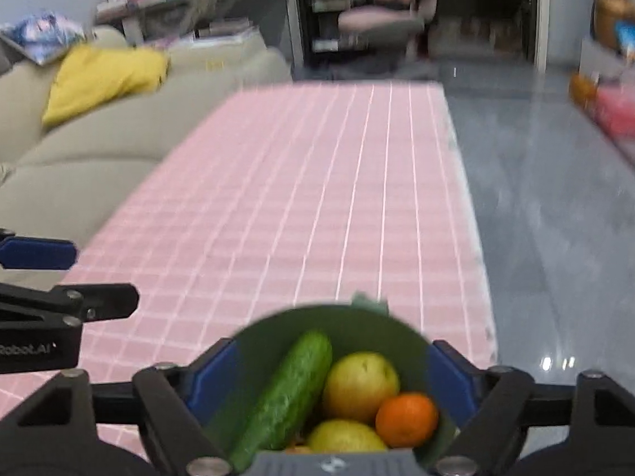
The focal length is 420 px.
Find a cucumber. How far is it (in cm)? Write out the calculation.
Position in the image: (294, 390)
Endpoints: (263, 392), (306, 418)
Span in pixels = sqrt((306 - 263)^2 + (418 - 392)^2) = 50 px
Actual span: about 3.6 cm
Distance = focal length * actual span / span in pixels = 420 * 3.6 / 50 = 30.2 cm
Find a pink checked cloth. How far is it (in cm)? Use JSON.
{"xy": [303, 191], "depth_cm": 64.7}
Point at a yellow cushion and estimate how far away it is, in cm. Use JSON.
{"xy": [93, 77], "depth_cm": 120.4}
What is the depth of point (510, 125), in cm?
176.5
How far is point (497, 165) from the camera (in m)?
1.484
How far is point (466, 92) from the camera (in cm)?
216.5
